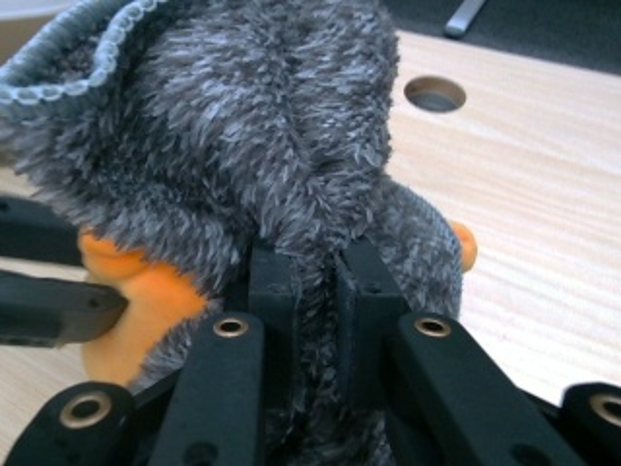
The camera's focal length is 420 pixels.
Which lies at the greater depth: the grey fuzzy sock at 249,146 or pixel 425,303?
Pixel 425,303 is the more distant one.

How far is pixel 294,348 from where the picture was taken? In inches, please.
Around 3 inches.

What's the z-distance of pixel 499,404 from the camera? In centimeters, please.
Close to 6 centimeters.

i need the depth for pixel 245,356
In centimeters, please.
Around 6 centimeters.

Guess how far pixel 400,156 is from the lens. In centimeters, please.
Roughly 32 centimeters.

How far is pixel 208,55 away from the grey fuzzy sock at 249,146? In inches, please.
Roughly 1 inch.

